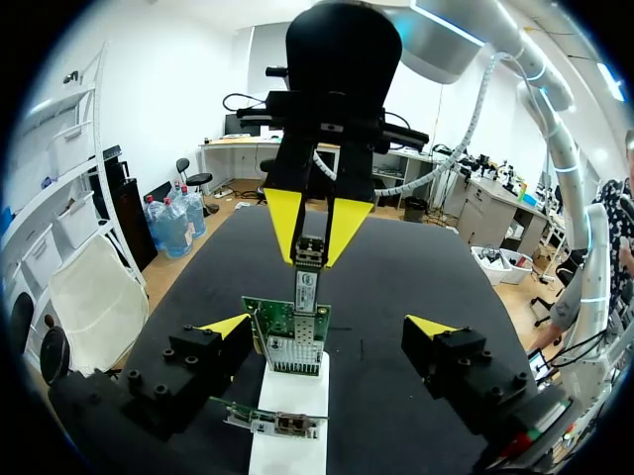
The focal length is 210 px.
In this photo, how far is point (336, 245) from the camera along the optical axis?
111 millimetres

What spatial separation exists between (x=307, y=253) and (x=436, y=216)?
2.697m

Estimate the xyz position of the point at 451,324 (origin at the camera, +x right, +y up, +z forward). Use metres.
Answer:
(0.218, -0.144, 0.297)

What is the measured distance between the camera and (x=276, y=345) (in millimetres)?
171

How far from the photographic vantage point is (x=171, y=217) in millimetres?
1295

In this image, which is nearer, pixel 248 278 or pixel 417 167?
pixel 248 278

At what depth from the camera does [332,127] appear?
0.422 feet

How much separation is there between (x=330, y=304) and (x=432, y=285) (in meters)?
0.214

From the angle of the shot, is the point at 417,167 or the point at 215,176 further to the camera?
the point at 215,176

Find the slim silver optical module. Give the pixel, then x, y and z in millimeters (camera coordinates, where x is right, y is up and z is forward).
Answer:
(308, 270), at (-10, -16, 117)

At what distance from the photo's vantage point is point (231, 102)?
2416mm

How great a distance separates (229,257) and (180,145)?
2367 mm

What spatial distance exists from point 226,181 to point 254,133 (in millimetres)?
882

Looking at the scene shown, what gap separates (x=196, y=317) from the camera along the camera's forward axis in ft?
0.879

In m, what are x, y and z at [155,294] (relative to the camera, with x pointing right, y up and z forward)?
(-1.248, -0.381, 1.100)

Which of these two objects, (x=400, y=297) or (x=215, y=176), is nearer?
(x=400, y=297)

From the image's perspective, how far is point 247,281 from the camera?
0.350 metres

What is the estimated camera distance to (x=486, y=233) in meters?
1.488

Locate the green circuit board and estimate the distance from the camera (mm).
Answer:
(288, 337), 163 mm
